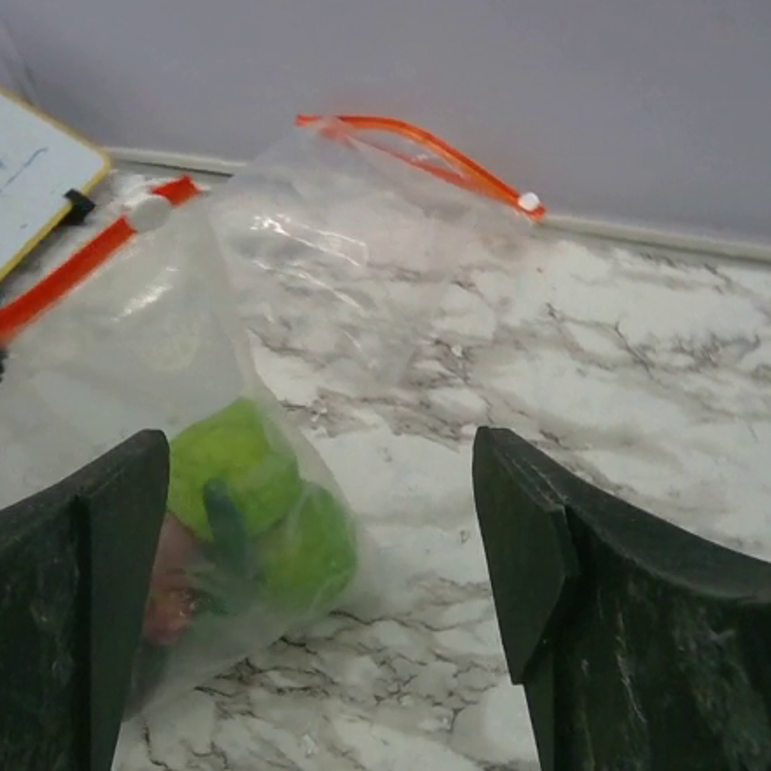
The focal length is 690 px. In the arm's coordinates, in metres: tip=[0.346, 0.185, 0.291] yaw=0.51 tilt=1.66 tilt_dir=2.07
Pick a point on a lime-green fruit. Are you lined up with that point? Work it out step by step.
Lime-green fruit: at (296, 579)
Where the gripper would land, going straight down: (413, 769)
Offset right in the image: about -0.045 m
Offset up in the image: about 0.064 m
Image right, in the arm's axes = (cos(yaw), sin(yaw)) = (cos(0.51), sin(0.51)) = (0.873, 0.488)
Image up, in the arm's axes = (-sin(yaw), cos(yaw)) = (-0.488, 0.873)
Move = offset right * image right + offset up * image up = -0.045 * (0.873, 0.488) + 0.064 * (-0.488, 0.873) = (-0.071, 0.034) m
New position = tip + move = (0.346, 0.185) + (-0.071, 0.034) = (0.275, 0.219) m
Length of the move = sqrt((-0.071)^2 + 0.034^2) = 0.079 m
Lined up (within 0.02 m)? 0.079 >= 0.02, so no
